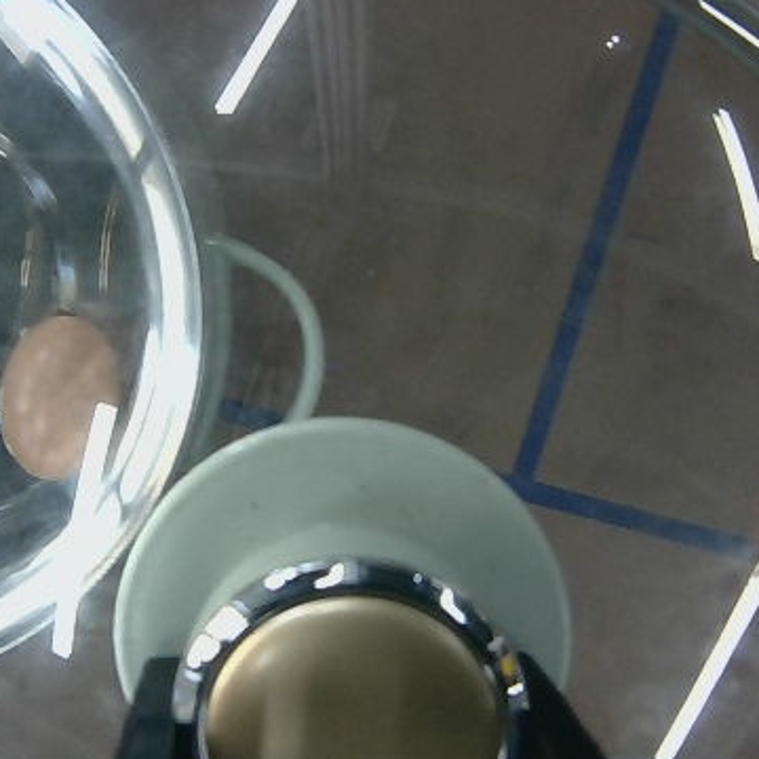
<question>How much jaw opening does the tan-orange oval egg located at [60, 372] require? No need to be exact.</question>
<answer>around 3 cm</answer>
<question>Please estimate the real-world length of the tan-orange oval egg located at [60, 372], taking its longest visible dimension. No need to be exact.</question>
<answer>around 5 cm</answer>
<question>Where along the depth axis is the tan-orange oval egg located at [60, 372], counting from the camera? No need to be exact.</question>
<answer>around 29 cm</answer>
